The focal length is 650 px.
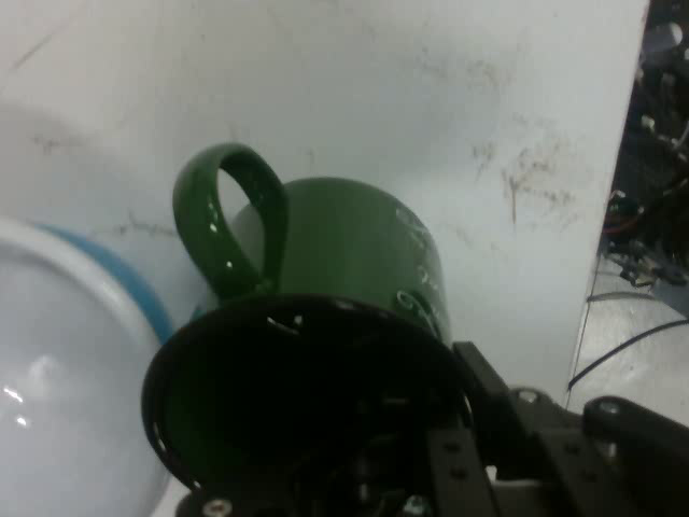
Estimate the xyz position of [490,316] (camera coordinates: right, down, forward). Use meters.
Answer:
(0.067, 0.027, 0.300)

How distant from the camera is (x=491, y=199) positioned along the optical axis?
11.25 inches

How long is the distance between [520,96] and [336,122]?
7.8 cm

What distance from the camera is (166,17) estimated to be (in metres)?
0.28

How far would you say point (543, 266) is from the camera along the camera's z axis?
292mm

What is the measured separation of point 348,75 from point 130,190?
11.1cm

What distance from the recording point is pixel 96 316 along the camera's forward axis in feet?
1.02

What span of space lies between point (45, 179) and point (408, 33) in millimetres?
174

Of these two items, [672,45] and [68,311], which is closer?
[68,311]

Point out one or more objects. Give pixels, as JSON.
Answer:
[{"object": "green mug", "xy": [354, 248]}]

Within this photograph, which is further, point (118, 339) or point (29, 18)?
point (118, 339)

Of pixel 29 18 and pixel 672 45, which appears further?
pixel 672 45

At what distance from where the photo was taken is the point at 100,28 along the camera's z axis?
0.28m

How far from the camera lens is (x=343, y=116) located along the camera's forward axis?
0.28 metres

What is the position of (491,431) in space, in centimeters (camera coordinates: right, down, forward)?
(3.2, 3.8, 14.4)

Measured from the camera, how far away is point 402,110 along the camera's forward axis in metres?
0.28

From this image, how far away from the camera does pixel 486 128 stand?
27.8 cm

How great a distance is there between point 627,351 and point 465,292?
2.465 ft
